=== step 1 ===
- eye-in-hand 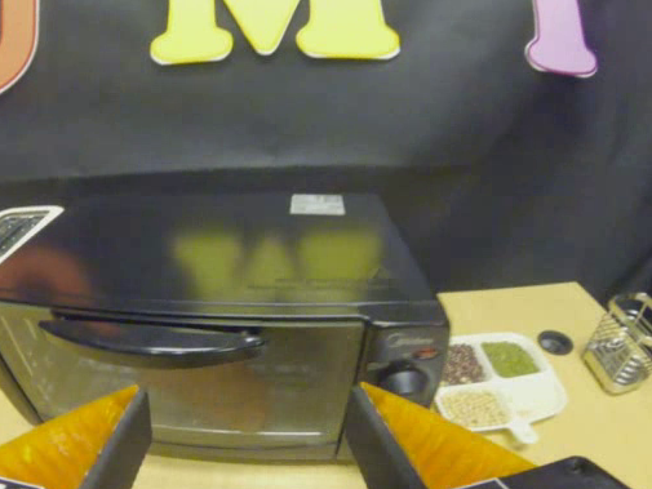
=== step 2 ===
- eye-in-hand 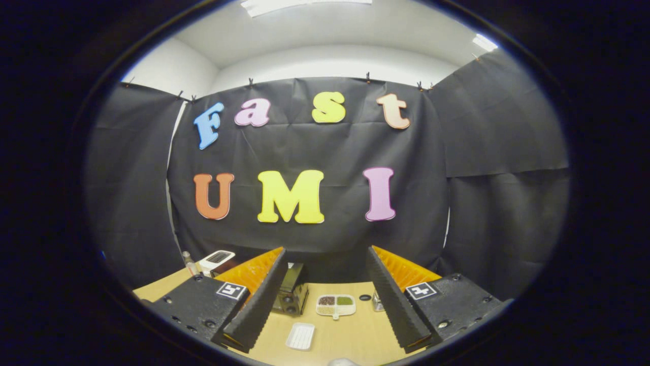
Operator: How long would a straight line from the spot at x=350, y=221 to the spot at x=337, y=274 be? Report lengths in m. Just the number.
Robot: 0.357
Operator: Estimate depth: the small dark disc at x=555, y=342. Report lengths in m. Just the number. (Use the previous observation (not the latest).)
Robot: 0.472
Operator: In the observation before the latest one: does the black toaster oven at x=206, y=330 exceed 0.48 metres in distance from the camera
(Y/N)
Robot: N
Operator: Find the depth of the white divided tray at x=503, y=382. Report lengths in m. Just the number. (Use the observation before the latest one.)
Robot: 0.402
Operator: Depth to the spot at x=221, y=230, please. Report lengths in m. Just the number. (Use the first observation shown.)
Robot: 0.335
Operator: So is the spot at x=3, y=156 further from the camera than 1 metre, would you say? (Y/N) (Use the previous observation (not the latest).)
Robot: N
